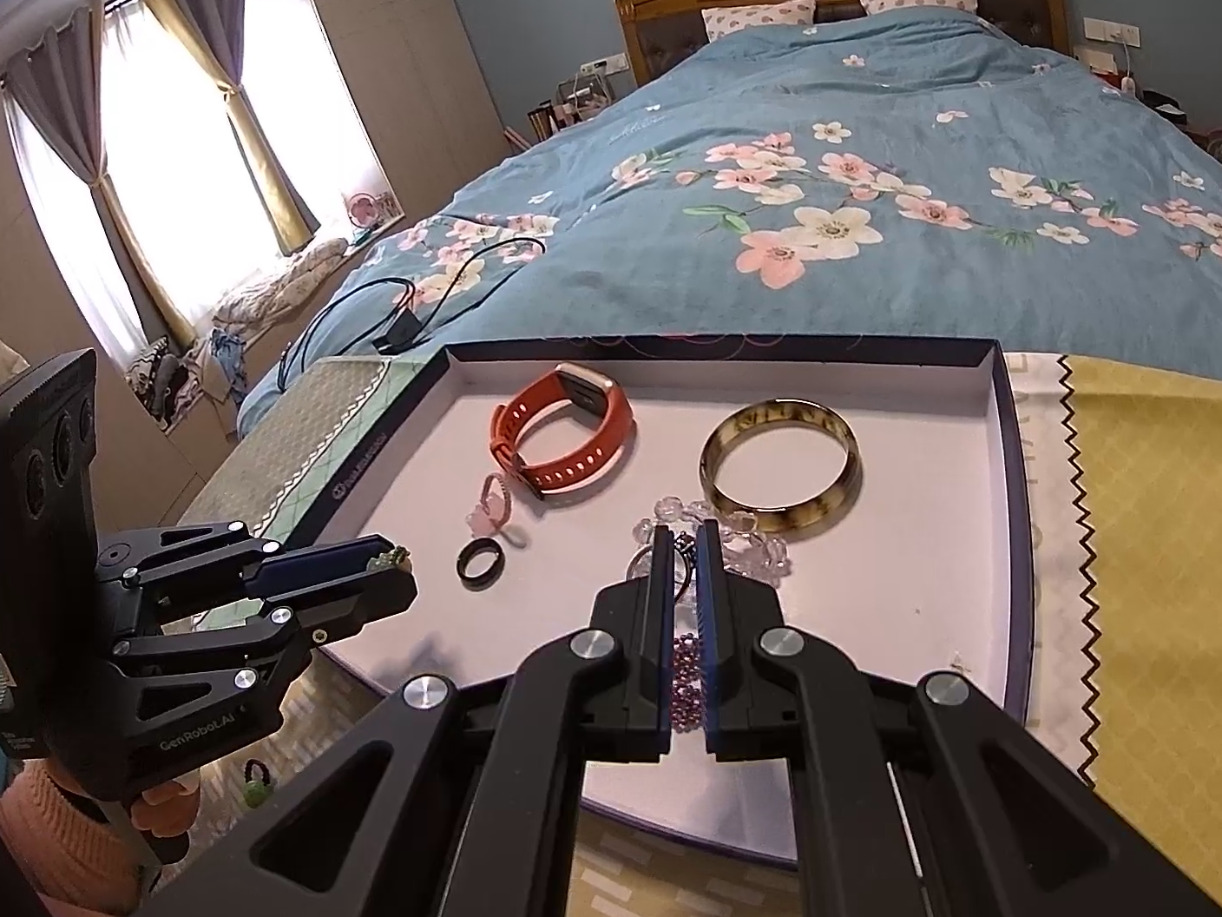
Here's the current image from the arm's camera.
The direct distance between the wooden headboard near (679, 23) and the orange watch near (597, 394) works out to 86.2 inches.
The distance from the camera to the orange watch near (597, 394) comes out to 9.4 inches.
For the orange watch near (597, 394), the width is 2.5 inches.
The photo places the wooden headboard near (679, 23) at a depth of 69.4 inches.
